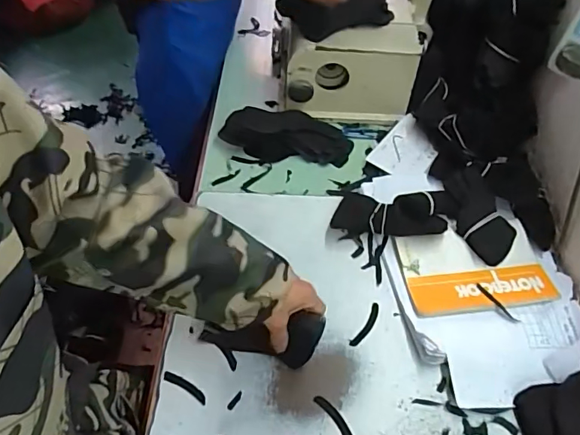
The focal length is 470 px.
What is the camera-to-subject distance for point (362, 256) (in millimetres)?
682

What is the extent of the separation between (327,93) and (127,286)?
51.1 centimetres

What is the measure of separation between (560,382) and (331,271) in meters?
0.317

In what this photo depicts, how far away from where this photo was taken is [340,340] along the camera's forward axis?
1.990 ft

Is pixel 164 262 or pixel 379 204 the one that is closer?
pixel 164 262

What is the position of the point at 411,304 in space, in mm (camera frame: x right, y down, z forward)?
(164, 117, 623)

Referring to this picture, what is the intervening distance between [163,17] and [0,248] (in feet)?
2.401

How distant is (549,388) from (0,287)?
0.574 metres

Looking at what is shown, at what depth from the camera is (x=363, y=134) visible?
855mm

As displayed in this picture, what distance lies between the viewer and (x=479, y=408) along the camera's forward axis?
54.9 centimetres

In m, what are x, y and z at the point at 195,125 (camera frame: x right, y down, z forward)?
(-0.209, -0.204, 1.051)

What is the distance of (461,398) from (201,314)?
0.322m

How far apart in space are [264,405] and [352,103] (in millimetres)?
540

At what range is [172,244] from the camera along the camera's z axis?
1.472ft

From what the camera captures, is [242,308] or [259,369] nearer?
[242,308]

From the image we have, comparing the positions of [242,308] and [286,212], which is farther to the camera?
[286,212]

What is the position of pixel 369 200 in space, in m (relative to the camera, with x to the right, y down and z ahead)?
(0.125, -0.027, 0.725)

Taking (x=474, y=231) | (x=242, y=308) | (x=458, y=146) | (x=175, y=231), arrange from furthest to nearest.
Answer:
1. (x=458, y=146)
2. (x=474, y=231)
3. (x=242, y=308)
4. (x=175, y=231)

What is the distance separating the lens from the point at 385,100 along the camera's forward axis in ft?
2.754

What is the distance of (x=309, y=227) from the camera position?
0.718 m

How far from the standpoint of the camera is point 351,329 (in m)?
0.615

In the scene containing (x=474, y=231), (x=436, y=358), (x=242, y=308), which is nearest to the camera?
(x=242, y=308)

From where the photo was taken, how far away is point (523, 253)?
0.664 meters
